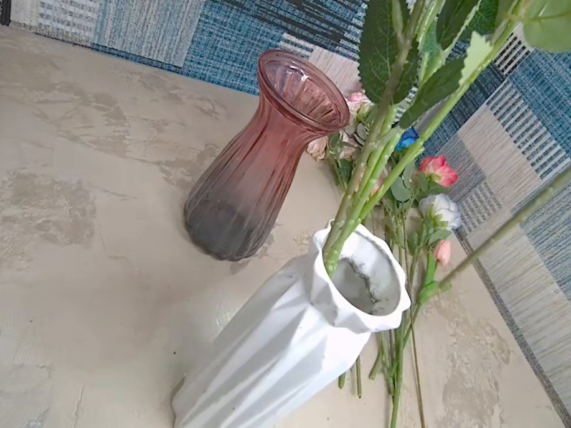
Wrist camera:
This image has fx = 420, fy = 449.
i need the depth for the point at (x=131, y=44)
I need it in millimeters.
666 mm.

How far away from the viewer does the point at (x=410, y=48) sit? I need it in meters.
0.178 m from the camera.

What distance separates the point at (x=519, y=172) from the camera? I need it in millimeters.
Around 800 mm.

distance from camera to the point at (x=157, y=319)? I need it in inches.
Estimated at 16.9 in.

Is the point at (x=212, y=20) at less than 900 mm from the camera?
Yes

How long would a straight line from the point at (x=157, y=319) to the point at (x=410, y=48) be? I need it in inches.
Around 13.8 in.

